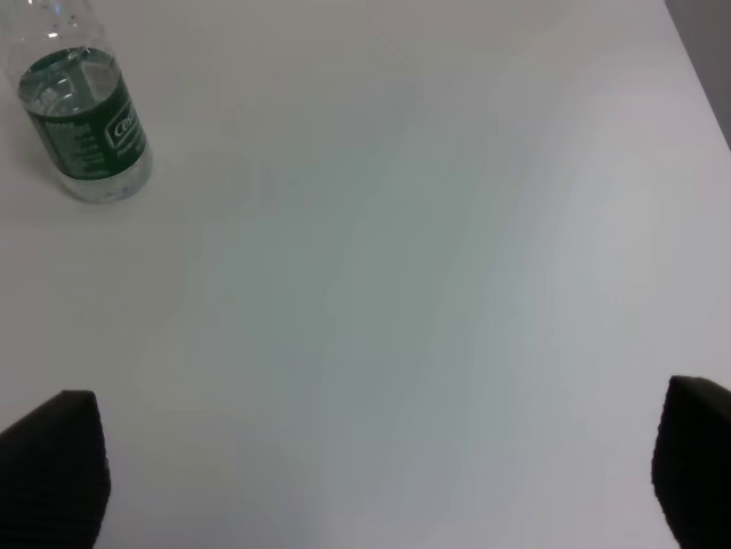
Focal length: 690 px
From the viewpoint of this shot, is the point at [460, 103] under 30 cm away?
no
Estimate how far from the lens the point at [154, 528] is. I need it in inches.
12.8 in
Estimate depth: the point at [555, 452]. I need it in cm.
35.0 cm
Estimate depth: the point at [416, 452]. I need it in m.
0.348 m
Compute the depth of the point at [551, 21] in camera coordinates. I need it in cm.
56.3 cm
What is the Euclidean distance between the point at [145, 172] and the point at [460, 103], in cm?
22.7 cm
